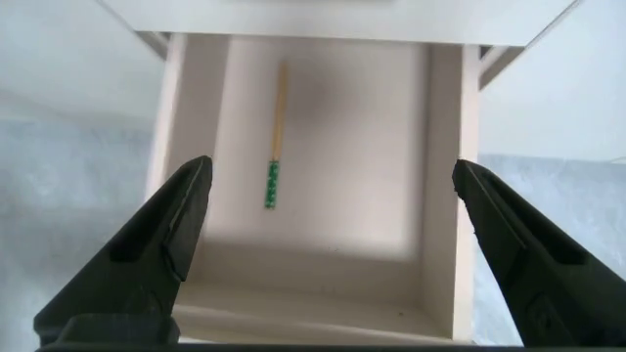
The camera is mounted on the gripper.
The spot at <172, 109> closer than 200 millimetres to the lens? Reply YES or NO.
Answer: NO
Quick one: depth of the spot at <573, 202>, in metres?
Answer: Looks like 0.766 metres.
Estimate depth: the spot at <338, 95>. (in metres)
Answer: I'd say 0.484 metres.
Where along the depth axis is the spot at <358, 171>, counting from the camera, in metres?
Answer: Maybe 0.470 metres.
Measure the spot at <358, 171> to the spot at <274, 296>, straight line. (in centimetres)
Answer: ~21.2 centimetres
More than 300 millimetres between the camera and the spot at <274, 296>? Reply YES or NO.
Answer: YES
